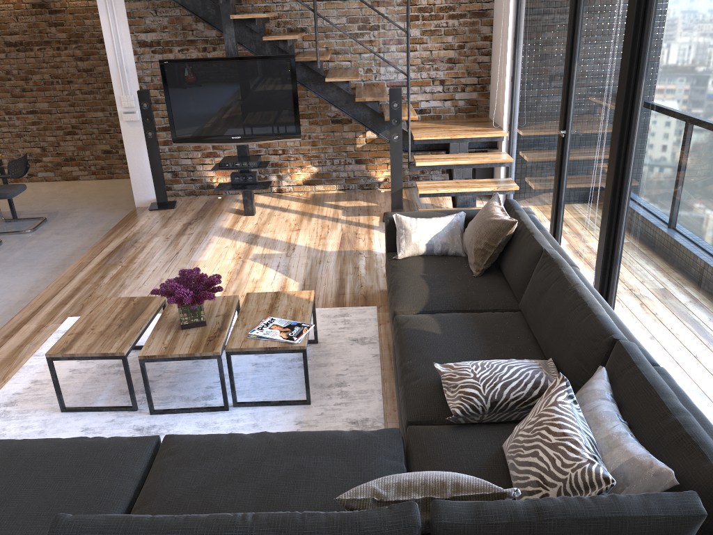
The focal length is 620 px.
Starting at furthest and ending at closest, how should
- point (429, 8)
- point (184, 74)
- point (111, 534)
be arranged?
point (429, 8) > point (184, 74) > point (111, 534)

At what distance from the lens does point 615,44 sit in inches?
136

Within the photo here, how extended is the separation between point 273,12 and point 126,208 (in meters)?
2.86

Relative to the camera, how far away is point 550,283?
116 inches

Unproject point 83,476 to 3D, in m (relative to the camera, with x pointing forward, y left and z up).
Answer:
(2.21, 0.98, -0.71)

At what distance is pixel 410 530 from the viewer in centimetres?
154

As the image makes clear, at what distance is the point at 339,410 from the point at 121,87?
4.89 m

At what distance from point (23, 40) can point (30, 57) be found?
0.22 m

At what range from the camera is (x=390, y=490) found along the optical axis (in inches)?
67.4

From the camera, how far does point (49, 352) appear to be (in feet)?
10.1

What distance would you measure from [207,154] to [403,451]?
516 cm

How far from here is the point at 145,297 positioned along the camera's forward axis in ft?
11.9

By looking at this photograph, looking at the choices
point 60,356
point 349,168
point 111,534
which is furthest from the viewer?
point 349,168

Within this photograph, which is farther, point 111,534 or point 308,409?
point 308,409

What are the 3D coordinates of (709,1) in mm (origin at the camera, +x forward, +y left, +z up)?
(2525, -1445, 1125)

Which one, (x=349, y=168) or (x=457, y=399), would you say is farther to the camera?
(x=349, y=168)

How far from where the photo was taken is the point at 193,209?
6469 mm

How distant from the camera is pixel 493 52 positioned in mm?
6254

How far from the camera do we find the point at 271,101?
5.59 m

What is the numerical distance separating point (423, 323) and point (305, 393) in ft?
2.40

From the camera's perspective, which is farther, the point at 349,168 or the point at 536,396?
the point at 349,168

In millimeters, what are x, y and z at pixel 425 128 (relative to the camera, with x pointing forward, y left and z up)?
(6128, -688, 1473)

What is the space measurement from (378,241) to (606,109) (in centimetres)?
226
